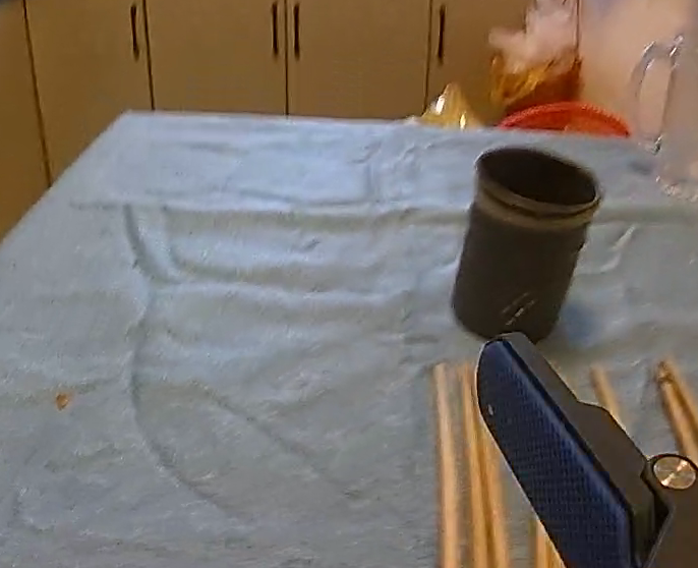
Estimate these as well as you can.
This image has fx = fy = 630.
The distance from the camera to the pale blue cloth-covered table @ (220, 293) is 412 mm.
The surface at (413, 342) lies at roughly 388 mm from the camera.
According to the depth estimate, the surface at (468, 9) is 1444 mm from the camera.
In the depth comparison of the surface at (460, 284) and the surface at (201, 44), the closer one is the surface at (460, 284).
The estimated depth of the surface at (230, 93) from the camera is 1563 mm.
